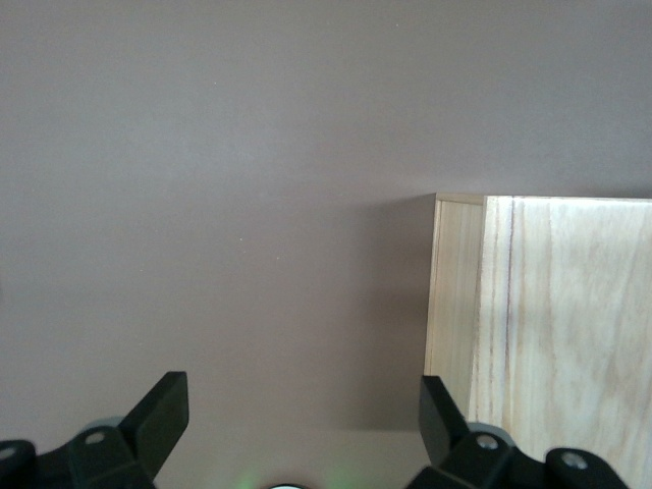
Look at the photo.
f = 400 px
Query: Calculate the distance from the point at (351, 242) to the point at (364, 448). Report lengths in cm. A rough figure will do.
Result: 36 centimetres.
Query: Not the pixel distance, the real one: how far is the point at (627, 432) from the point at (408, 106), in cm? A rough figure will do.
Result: 51 centimetres.
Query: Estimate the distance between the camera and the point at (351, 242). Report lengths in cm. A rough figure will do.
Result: 64 centimetres.
